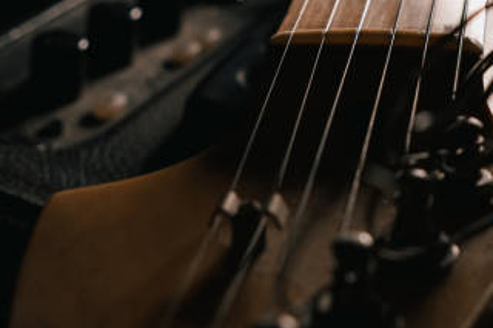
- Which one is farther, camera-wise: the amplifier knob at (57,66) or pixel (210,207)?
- the amplifier knob at (57,66)
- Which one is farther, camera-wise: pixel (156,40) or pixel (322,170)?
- pixel (156,40)
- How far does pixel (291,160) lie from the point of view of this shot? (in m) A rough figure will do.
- 0.24m
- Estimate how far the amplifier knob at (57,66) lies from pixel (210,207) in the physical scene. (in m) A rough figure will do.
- 0.09m
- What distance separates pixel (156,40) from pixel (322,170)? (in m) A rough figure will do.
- 0.11m
